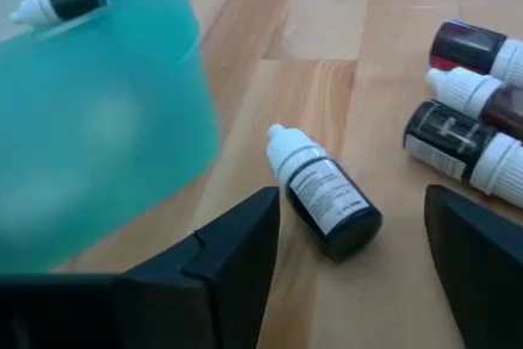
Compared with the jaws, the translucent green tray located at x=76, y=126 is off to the left.
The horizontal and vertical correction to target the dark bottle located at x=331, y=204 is 0.7cm left and 0.5cm up.
